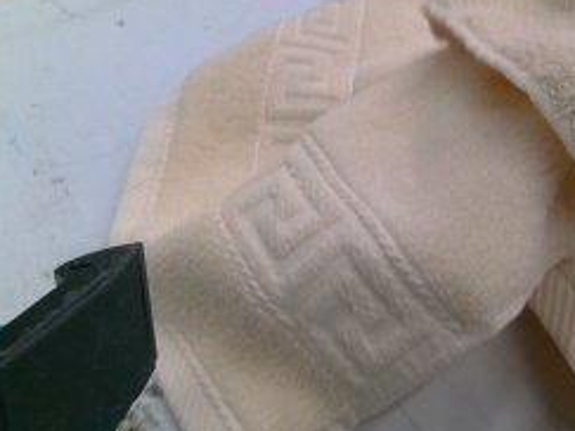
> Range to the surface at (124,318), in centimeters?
8.5cm
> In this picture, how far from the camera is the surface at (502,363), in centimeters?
17.2cm
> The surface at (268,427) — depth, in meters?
0.164m
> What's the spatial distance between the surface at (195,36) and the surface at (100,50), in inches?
2.2in
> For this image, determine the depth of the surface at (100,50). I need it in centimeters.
33.0cm
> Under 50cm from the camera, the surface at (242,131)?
yes
